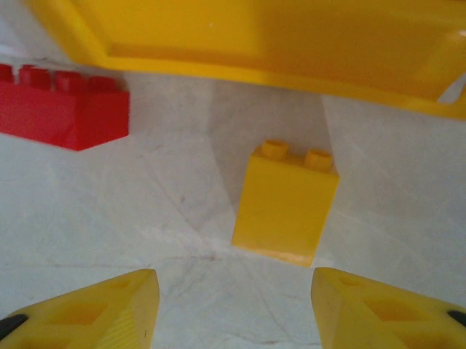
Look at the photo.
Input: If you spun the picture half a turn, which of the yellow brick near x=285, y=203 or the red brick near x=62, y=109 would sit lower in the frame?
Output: The red brick
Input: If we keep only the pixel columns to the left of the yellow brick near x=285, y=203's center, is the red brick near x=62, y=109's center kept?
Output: Yes
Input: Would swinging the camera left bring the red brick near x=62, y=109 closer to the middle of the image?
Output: Yes
